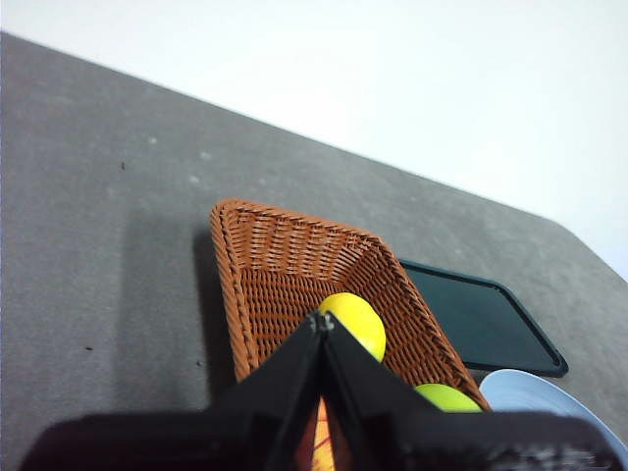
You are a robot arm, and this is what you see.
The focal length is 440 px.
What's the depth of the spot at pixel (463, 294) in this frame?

59.7 cm

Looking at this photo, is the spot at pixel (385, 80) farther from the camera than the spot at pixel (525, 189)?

no

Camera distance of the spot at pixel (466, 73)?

81.8 cm

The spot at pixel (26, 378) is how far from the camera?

26.1 cm

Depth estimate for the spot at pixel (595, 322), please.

73.8 cm

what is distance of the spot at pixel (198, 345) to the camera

33.7 cm

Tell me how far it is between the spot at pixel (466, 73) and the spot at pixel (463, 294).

44.3 cm

